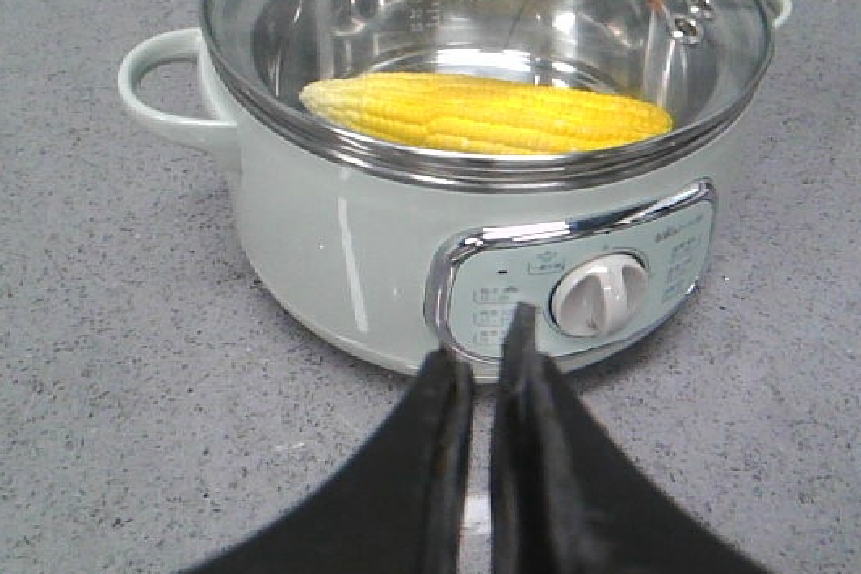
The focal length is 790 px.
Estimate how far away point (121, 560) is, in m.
0.304
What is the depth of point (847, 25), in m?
0.610
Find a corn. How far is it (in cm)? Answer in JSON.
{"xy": [475, 115], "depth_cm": 36.2}
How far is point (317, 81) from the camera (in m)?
0.399
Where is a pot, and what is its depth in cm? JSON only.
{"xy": [401, 249], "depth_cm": 28.5}
